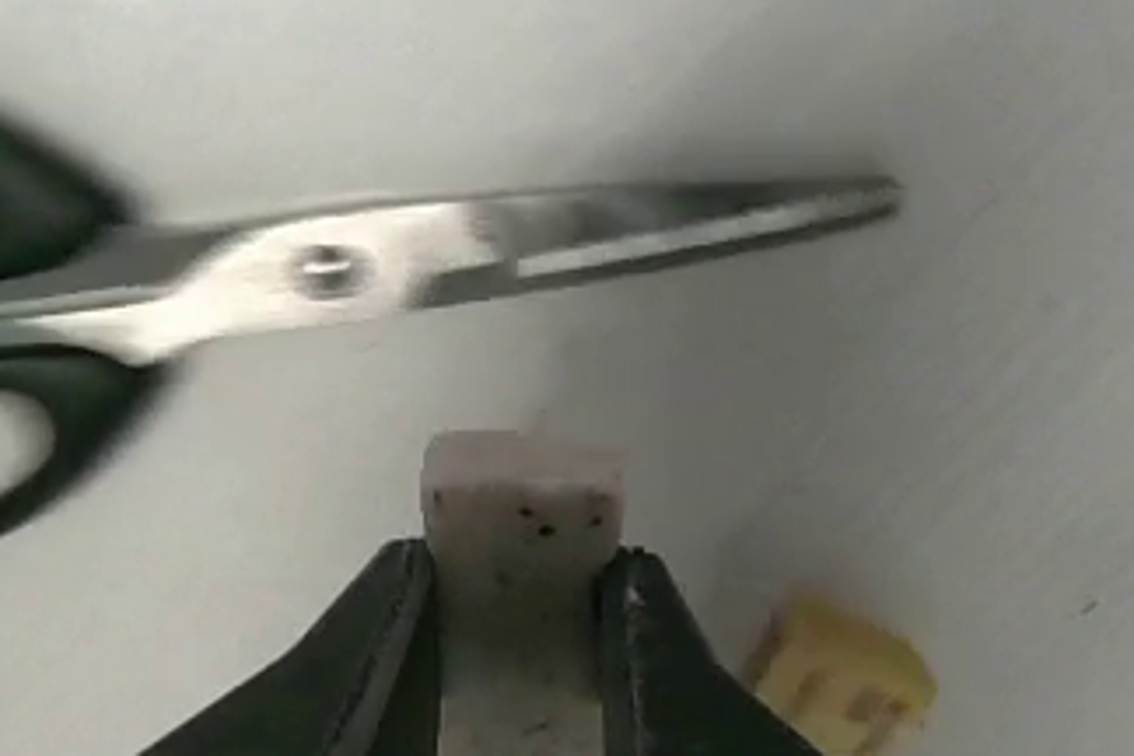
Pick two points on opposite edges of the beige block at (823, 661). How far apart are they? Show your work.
Real size ≈ 2.4 cm
Edges: (772, 617), (905, 730)
Size in pixels = √((905 − 772)² + (730 − 617)²) = 175 px
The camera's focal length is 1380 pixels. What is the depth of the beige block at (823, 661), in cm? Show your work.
Distance = focal length × real size ÷ size in pixels = 1380 × 2.4 ÷ 175 = 18.9 cm
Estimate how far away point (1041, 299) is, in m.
0.180
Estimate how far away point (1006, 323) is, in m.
0.181
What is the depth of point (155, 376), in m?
0.178
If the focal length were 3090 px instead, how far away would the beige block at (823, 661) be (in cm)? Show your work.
Distance = focal length × real size ÷ size in pixels = 3090 × 2.4 ÷ 175 = 42.4 cm
